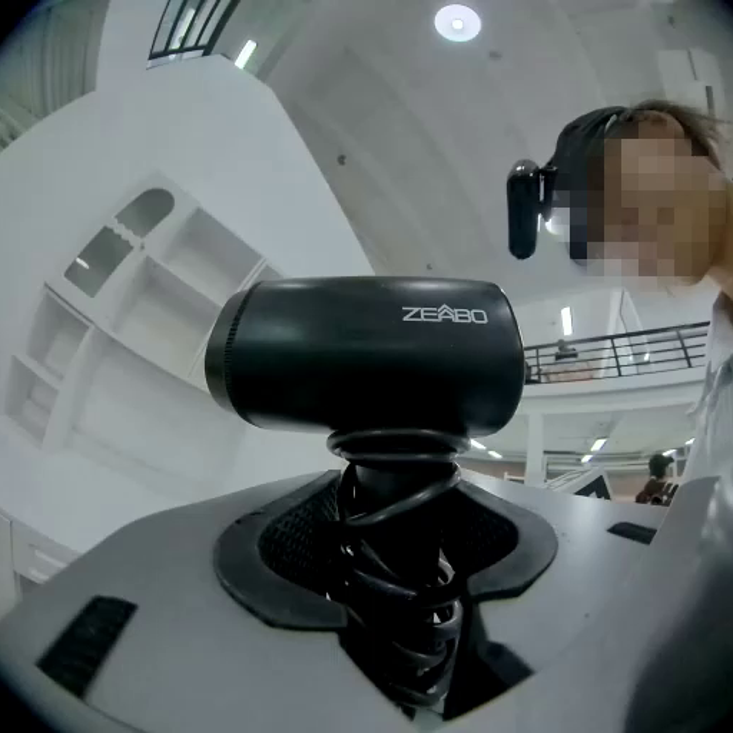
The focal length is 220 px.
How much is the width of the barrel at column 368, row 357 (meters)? 0.069 m
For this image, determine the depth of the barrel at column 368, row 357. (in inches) 3.3 in
